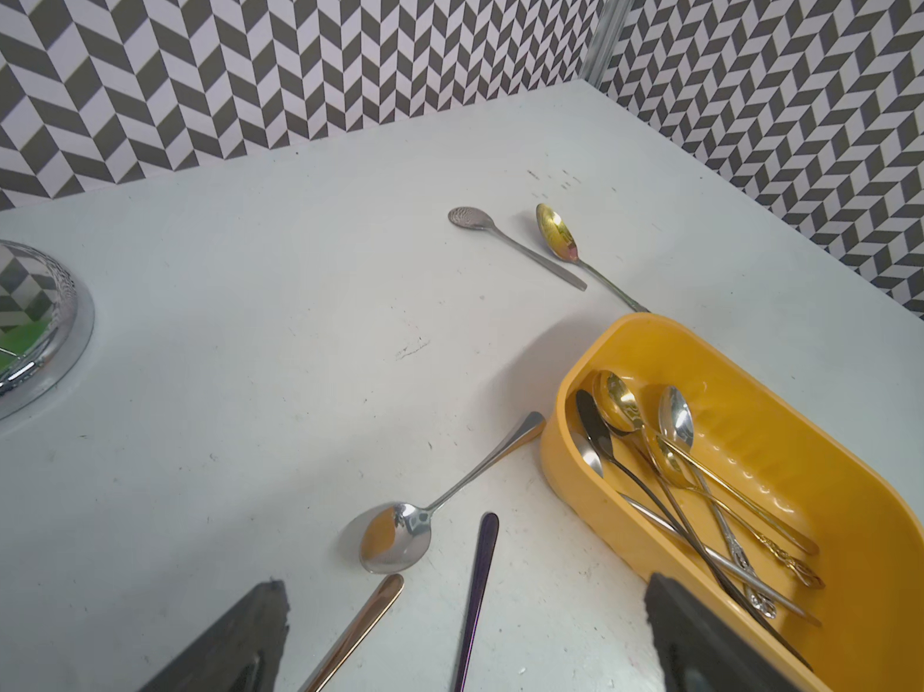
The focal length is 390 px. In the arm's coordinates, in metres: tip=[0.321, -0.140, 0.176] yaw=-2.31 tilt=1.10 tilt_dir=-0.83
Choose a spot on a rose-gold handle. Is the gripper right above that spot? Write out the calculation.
Rose-gold handle: pixel (360, 627)
Where the gripper would land: (400, 636)
Gap right in the image ~ -0.023 m
Gap up in the image ~ 0.003 m
Image right, in the arm's axes = (cos(yaw), sin(yaw)) = (cos(-2.31), sin(-2.31)) = (-0.674, -0.739)
Image up, in the arm's axes = (-sin(yaw), cos(yaw)) = (0.739, -0.674)
Move = gap right * image right + gap up * image up = -0.023 * (-0.674, -0.739) + 0.003 * (0.739, -0.674) = (0.018, 0.015) m
New position = tip + move = (0.321, -0.140) + (0.018, 0.015) = (0.339, -0.125) m
Length of the move = sqrt(0.018**2 + 0.015**2) = 0.023 m
Lined up (within 0.02 m)? 0.023 >= 0.02, so no
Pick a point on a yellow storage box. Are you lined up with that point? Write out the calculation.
Yellow storage box: pixel (558, 477)
Where the gripper would land: (400, 636)
Gap right in the image ~ 0.099 m
Gap up in the image ~ 0.084 m
Image right, in the arm's axes = (cos(yaw), sin(yaw)) = (cos(-2.31), sin(-2.31)) = (-0.674, -0.739)
Image up, in the arm's axes = (-sin(yaw), cos(yaw)) = (0.739, -0.674)
Move = gap right * image right + gap up * image up = 0.099 * (-0.674, -0.739) + 0.084 * (0.739, -0.674) = (-0.005, -0.130) m
New position = tip + move = (0.321, -0.140) + (-0.005, -0.130) = (0.316, -0.270) m
Length of the move = sqrt((-0.005)**2 + (-0.130)**2) = 0.130 m
Lined up (within 0.02 m)? 0.130 >= 0.02, so no
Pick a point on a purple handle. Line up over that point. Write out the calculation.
Purple handle: pixel (476, 599)
Where the gripper would land: (400, 636)
Gap right in the image ~ 0.045 m
Gap up in the image ~ 0.018 m
Image right, in the arm's axes = (cos(yaw), sin(yaw)) = (cos(-2.31), sin(-2.31)) = (-0.674, -0.739)
Image up, in the arm's axes = (-sin(yaw), cos(yaw)) = (0.739, -0.674)
Move = gap right * image right + gap up * image up = 0.045 * (-0.674, -0.739) + 0.018 * (0.739, -0.674) = (-0.017, -0.045) m
New position = tip + move = (0.321, -0.140) + (-0.017, -0.045) = (0.304, -0.185) m
Length of the move = sqrt((-0.017)**2 + (-0.045)**2) = 0.048 m
Already lined up (within 0.02 m)? 0.048 >= 0.02, so no
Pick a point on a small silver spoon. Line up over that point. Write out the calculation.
Small silver spoon: pixel (514, 245)
Where the gripper would land: (400, 636)
Gap right in the image ~ 0.104 m
Gap up in the image ~ 0.342 m
Image right, in the arm's axes = (cos(yaw), sin(yaw)) = (cos(-2.31), sin(-2.31)) = (-0.674, -0.739)
Image up, in the arm's axes = (-sin(yaw), cos(yaw)) = (0.739, -0.674)
Move = gap right * image right + gap up * image up = 0.104 * (-0.674, -0.739) + 0.342 * (0.739, -0.674) = (0.183, -0.307) m
New position = tip + move = (0.321, -0.140) + (0.183, -0.307) = (0.504, -0.447) m
Length of the move = sqrt(0.183**2 + (-0.307)**2) = 0.357 m
Already lined up (within 0.02 m)? 0.357 >= 0.02, so no
